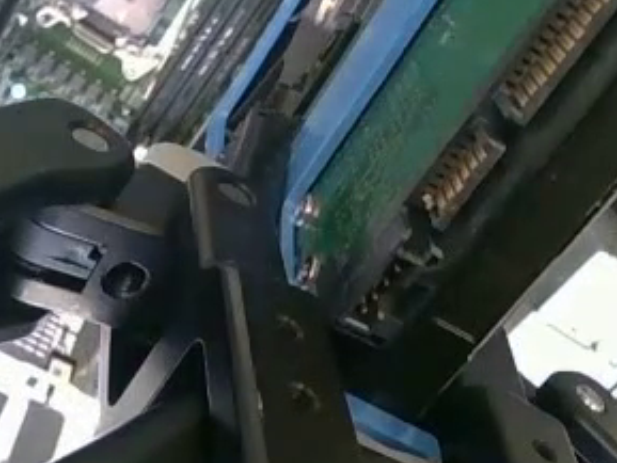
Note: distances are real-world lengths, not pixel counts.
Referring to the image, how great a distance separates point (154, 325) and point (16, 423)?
0.592 metres

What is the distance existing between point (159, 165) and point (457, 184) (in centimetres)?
4.4

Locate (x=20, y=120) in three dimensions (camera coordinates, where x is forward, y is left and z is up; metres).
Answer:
(0.104, 0.036, 0.014)

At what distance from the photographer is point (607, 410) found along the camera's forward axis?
0.120 meters

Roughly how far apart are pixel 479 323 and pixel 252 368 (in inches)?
1.39

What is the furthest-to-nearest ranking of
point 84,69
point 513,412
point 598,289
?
1. point 84,69
2. point 598,289
3. point 513,412

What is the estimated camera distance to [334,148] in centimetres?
12.8

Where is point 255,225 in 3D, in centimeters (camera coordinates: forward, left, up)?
(11.2, 0.7, 0.1)

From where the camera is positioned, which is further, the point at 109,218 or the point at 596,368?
the point at 596,368

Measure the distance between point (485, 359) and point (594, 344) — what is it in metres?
0.328

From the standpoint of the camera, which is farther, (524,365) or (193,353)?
(524,365)

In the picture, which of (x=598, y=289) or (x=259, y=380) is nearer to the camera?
(x=259, y=380)

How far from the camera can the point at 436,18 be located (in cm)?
11.6

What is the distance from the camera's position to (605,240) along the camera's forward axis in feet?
1.344

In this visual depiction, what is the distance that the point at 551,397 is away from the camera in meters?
0.121

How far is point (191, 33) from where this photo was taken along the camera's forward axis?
488 mm

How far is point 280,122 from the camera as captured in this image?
147 millimetres

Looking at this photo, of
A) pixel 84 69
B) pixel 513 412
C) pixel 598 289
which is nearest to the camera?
pixel 513 412

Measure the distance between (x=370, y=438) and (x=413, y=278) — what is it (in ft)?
0.067

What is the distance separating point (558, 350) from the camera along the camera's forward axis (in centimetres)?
42.3

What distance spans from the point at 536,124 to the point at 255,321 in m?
0.039

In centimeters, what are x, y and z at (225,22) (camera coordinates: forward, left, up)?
(48.5, 4.8, 12.0)

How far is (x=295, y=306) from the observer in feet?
0.318
